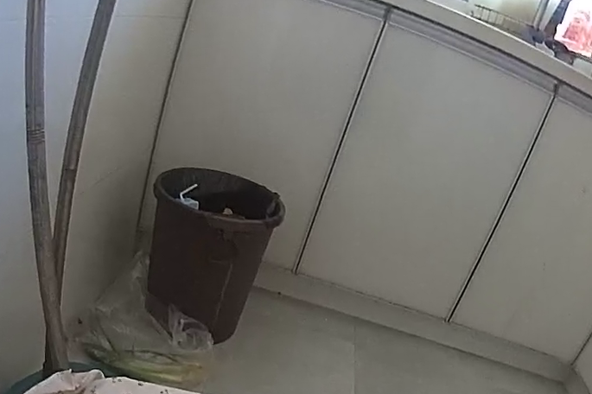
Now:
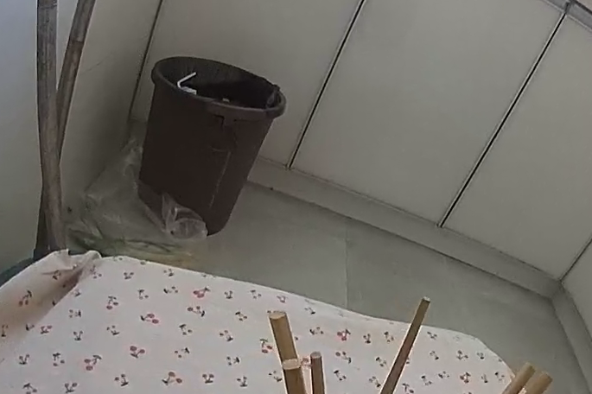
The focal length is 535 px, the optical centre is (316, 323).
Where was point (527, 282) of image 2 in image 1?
[539, 369]
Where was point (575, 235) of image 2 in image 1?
[582, 317]
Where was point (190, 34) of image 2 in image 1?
[191, 143]
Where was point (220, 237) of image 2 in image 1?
[227, 346]
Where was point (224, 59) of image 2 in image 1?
[224, 168]
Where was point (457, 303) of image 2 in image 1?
out of view
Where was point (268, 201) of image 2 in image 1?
[275, 306]
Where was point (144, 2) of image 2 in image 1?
[144, 114]
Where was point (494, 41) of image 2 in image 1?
[487, 132]
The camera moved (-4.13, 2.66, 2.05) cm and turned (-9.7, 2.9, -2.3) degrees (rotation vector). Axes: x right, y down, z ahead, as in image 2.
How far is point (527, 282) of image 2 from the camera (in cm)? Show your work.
Same point in image 1: (539, 369)
Lens distortion: too large to triangulate
Depth ≈ 139.5 cm
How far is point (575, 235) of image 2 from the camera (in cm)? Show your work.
Same point in image 1: (582, 317)
Lens distortion: too large to triangulate
Depth ≈ 127.9 cm
